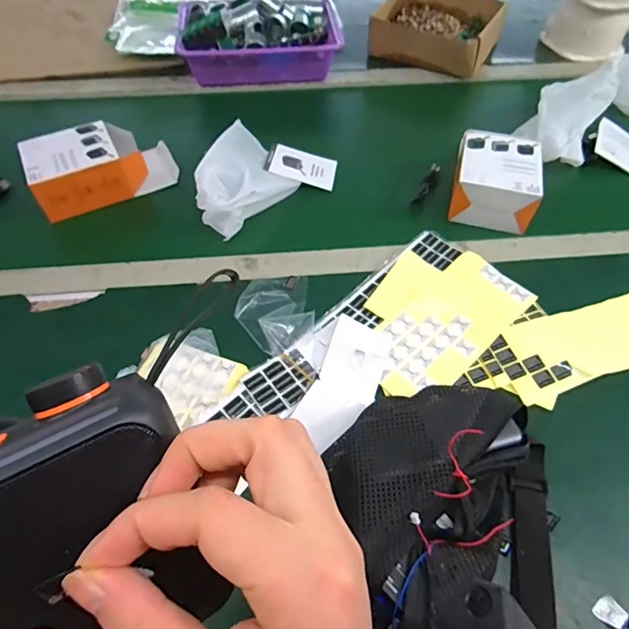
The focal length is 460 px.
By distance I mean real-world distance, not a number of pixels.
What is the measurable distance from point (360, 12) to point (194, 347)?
0.855 m

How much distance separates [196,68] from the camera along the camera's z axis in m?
0.756

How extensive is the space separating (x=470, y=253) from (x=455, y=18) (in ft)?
2.115

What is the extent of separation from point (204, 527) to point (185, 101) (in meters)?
0.836

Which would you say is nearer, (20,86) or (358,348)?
(358,348)

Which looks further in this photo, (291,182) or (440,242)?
(291,182)

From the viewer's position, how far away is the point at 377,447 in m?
0.368

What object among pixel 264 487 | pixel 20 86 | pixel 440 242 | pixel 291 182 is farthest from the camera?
pixel 20 86

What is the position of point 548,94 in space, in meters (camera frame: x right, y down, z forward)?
(0.353, -0.333, 0.689)

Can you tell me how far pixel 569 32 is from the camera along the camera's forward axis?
828mm

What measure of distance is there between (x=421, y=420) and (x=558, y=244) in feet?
1.132

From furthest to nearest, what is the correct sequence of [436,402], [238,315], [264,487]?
[238,315] → [436,402] → [264,487]

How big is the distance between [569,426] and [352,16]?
90.1 cm

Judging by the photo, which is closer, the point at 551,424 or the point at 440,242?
the point at 551,424

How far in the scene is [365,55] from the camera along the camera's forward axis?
2.910 ft

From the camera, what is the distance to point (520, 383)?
45.2 cm

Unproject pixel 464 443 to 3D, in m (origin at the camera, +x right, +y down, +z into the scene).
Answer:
(0.119, 0.101, 0.364)

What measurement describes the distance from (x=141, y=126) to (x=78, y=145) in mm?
219

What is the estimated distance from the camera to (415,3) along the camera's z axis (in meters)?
0.924

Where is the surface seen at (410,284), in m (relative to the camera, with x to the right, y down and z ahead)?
(0.108, -0.034, 0.518)

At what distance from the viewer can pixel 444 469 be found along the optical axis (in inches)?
13.89

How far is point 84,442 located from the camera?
0.151 meters

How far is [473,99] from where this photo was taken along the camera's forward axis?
2.737 ft
